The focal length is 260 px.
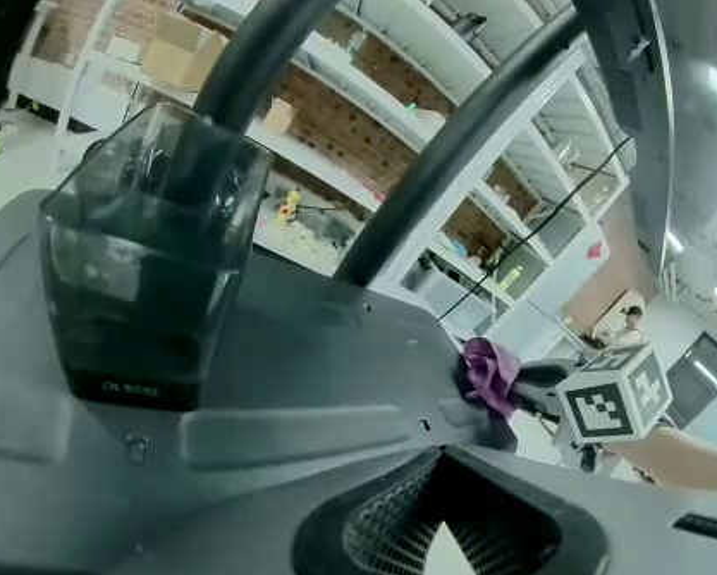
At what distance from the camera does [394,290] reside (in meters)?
1.337

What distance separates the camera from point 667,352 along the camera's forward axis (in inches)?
94.66

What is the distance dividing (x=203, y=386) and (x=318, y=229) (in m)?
1.551

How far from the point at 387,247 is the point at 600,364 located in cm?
25.9

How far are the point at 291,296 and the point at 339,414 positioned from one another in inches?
4.38

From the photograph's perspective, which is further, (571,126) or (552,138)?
(552,138)

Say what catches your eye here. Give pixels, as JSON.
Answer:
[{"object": "clear box", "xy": [148, 259]}]

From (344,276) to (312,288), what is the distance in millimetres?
80

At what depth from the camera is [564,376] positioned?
0.224 meters

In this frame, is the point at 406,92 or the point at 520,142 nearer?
the point at 520,142

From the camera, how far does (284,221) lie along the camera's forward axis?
148.4 cm

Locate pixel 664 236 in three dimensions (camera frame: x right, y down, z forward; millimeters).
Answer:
(512, -115, 254)

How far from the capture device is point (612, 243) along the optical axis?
2216 mm

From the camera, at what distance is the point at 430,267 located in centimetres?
159.4

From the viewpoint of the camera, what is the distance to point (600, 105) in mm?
1300

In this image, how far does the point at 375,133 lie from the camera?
1.656 m

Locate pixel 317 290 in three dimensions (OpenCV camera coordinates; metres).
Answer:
(-0.040, 0.002, 0.261)

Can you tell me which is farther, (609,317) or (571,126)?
(609,317)
